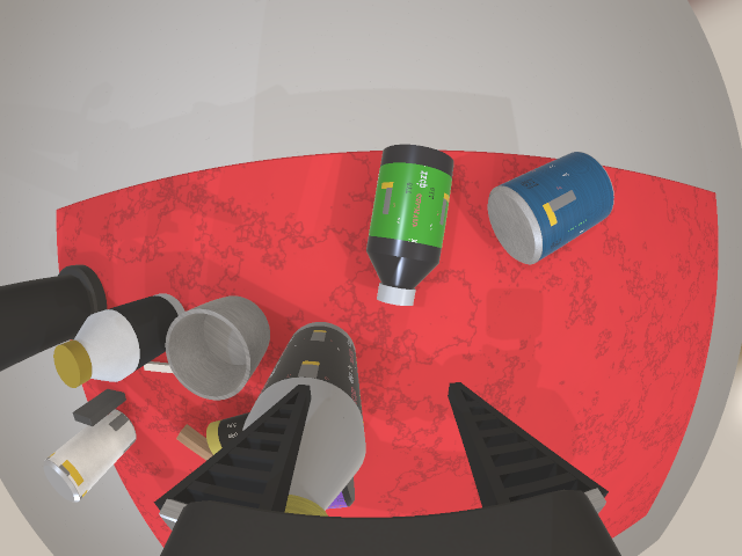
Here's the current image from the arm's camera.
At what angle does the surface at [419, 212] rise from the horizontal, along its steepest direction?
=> 2°
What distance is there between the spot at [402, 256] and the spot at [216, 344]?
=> 19 cm
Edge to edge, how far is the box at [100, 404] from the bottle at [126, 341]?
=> 10 cm
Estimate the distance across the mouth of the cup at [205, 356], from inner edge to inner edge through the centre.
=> 7 cm
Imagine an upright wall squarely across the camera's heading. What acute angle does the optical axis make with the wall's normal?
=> 82°
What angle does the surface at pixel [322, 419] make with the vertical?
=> 26°
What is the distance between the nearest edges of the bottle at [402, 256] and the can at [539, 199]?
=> 4 cm
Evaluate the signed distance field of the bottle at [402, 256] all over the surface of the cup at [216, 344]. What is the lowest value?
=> 10 cm
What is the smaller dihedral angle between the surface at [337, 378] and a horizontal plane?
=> 90°
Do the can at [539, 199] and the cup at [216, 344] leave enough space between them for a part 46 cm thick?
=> no
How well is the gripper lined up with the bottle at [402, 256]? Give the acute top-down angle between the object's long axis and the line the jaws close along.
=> 80°
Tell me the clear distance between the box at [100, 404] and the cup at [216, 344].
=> 15 cm
